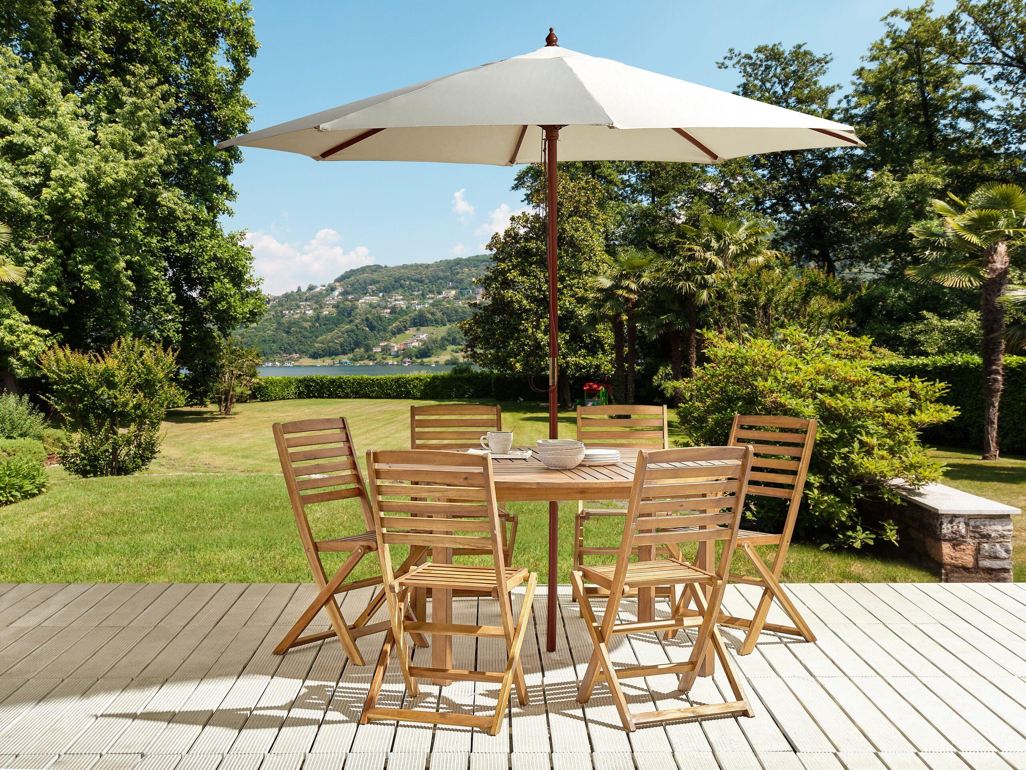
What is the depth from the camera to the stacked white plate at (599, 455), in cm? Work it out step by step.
Opposite edges: (583, 456), (620, 457)
Actual size across the view ≈ 16.5 cm
Size in pixels = √((620 − 583)² + (457 − 456)²) = 37 px
Focal length ≈ 700 px
Depth = focal length × actual size / size in pixels = 700 × 16.5 / 37 = 312.2 cm
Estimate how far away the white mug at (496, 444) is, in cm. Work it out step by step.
Opposite edges: (480, 437), (512, 437)
Actual size across the view ≈ 15.0 cm
Size in pixels = 512 − 480 = 32 px
Depth = focal length × actual size / size in pixels = 700 × 15.0 / 32 = 328.1 cm
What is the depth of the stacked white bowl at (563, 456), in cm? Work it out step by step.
Opposite edges: (536, 450), (584, 450)
Actual size across the view ≈ 19.8 cm
Size in pixels = 584 − 536 = 48 px
Depth = focal length × actual size / size in pixels = 700 × 19.8 / 48 = 288.8 cm
